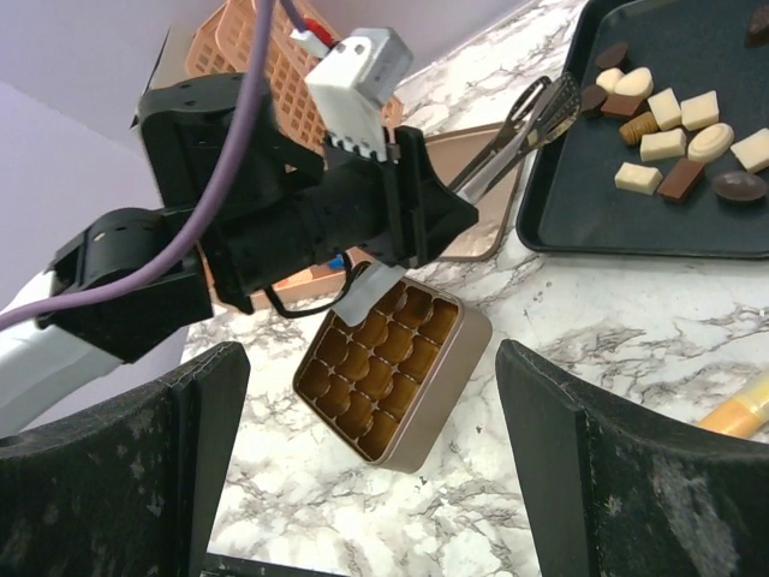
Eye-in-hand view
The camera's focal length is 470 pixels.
Dragging the dark tray located at (687, 41) to the left in the image: toward the centre or away from the centre?
[A] away from the centre
[B] toward the centre
Answer: [B]
Would tapping the dark tray located at (687, 41) from the right move it closer to the middle of the image?
[A] yes
[B] no
Answer: [A]
